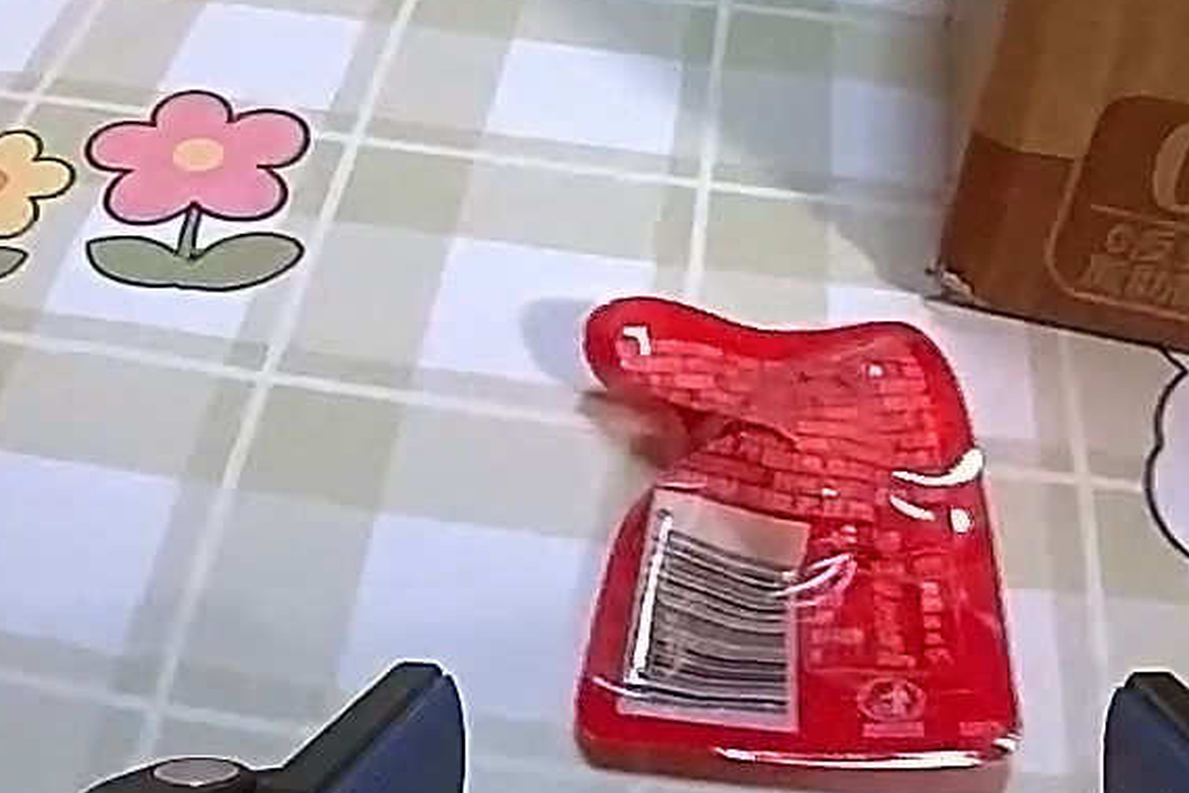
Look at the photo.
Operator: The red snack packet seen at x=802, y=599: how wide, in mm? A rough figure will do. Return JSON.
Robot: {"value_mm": 53}
